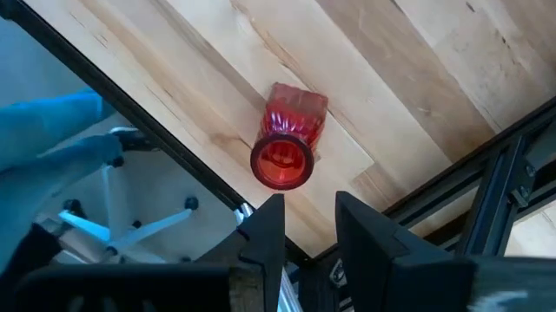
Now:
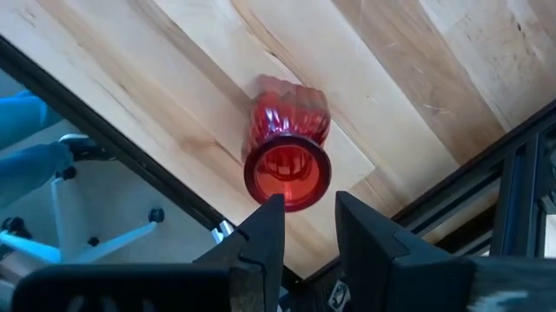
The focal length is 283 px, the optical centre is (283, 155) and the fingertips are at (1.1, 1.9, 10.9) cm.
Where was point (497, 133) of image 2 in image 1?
[487, 135]
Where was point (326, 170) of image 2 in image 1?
[311, 160]
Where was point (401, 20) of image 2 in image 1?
[394, 36]
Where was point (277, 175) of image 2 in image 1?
[278, 163]
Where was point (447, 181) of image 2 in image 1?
[440, 176]
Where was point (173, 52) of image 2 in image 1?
[206, 65]
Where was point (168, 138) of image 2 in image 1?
[202, 133]
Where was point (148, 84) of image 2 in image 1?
[187, 91]
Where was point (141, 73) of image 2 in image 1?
[182, 82]
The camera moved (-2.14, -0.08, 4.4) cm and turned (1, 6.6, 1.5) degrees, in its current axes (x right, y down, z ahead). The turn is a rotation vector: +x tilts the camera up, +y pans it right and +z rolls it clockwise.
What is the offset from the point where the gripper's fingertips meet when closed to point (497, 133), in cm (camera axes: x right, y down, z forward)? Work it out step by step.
Same point in image 1: (487, 135)
Lens distortion: small
Corrected for the turn = (487, 135) rotated by (-1, -6.6, -1.5) degrees = (440, 137)
Disparity in x = 440 - 497 = -57 px
Pixels from centre = 440 - 283 = 157 px
Depth = (focal length * move right - pixels from centre * move ahead) / disparity = (283 * (-2.14) - 157 * 4.4) / (-57) = (-605.62 - 690.8) / (-57) = -1296.42 / (-57) = 22.7 cm
Right of the camera: about 17.4 cm
Down from the camera: about -1.8 cm
From the fingertips = (right, down, depth) - fingertips = (17.4, -1.8, 22.7) - (1.1, 1.9, 10.9) = (16.3, -3.7, 11.8) cm
Between the fingers? no
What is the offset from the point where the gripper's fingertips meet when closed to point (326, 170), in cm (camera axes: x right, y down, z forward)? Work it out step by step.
Same point in image 1: (311, 160)
Lens distortion: small
Corrected for the turn = (311, 160) rotated by (-1, -6.6, -1.5) degrees = (279, 165)
Disparity in x = 279 - 326 = -47 px
Pixels from centre = 279 - 283 = -4 px
Depth = (focal length * move right - pixels from centre * move ahead) / disparity = (283 * (-2.14) - (-4) * 4.4) / (-47) = (-605.62 - (-17.6)) / (-47) = -588.02 / (-47) = 12.5 cm
Right of the camera = (x - centre x) * depth / focal length = (326 - 283) * 12.5 / 283 = 1.9 cm
Down from the camera = (y - centre y) * depth / focal length = (170 - 155) * 12.5 / 283 = 0.7 cm
From the fingertips = (right, down, depth) - fingertips = (1.9, 0.7, 12.5) - (1.1, 1.9, 10.9) = (0.8, -1.2, 1.6) cm
Between the fingers? no
